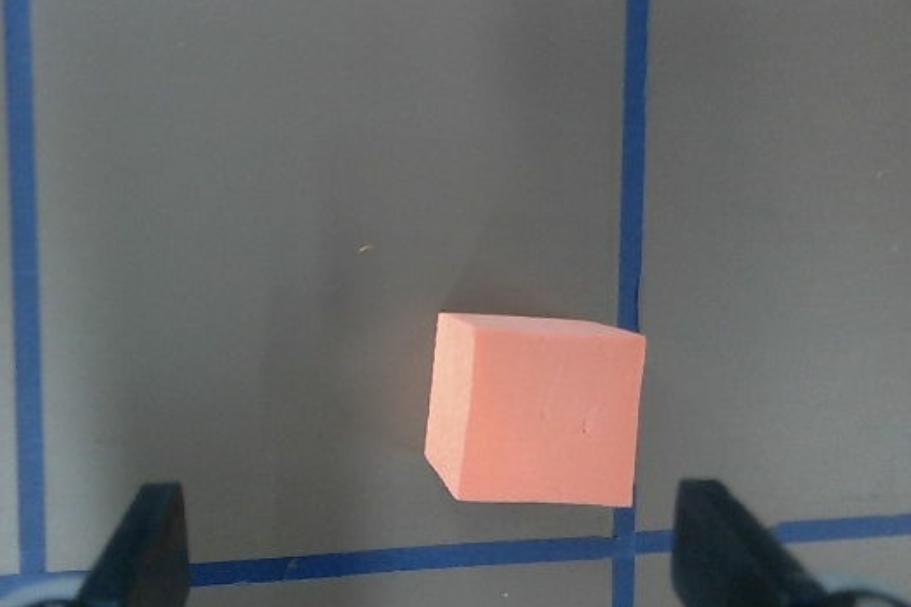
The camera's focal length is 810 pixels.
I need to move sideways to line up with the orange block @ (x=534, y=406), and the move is 4 centimeters to the right.
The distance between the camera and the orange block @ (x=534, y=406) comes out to 27 centimeters.
